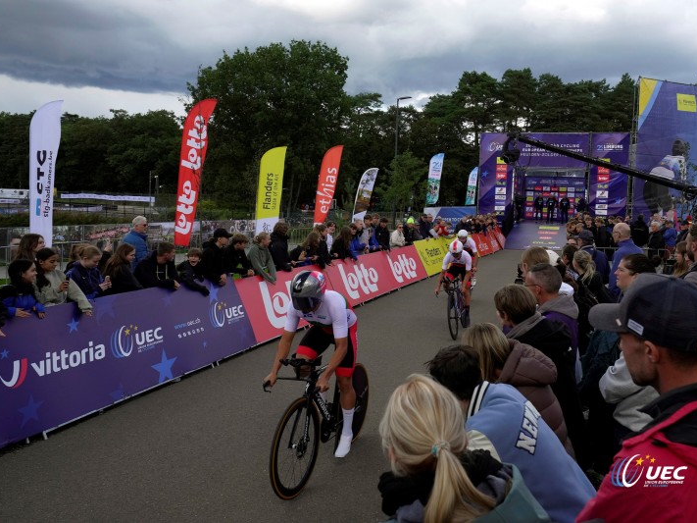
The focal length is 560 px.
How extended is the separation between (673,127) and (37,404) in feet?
117

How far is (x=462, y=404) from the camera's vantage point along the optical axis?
2.53 metres

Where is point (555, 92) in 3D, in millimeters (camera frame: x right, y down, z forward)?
(24865, -20296, 67866)

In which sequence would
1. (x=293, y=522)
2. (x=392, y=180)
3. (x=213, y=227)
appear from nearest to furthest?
(x=293, y=522) < (x=213, y=227) < (x=392, y=180)

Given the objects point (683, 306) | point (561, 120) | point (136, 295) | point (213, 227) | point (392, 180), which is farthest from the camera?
point (561, 120)

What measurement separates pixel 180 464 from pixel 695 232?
5277 millimetres

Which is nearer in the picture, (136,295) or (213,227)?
(136,295)

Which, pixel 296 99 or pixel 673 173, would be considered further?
pixel 296 99

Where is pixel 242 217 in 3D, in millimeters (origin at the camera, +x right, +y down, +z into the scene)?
(-8570, -3569, 44818)

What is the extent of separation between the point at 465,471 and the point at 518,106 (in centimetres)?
7226

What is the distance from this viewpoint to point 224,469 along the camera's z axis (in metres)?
4.99

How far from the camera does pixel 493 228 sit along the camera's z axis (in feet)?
108

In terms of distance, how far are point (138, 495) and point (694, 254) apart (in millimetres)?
5419

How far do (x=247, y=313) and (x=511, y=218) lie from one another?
29.3 metres

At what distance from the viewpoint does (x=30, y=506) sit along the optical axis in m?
4.29

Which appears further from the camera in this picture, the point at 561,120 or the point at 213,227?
the point at 561,120

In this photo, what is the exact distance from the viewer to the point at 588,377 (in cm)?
361

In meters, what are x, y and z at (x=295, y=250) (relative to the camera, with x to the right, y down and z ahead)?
(-1.24, -0.25, 12.99)

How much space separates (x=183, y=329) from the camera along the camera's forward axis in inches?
315

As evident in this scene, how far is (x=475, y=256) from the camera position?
12351mm

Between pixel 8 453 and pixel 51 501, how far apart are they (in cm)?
125

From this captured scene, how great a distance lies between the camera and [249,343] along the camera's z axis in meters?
9.47

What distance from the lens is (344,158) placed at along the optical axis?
56.9 metres
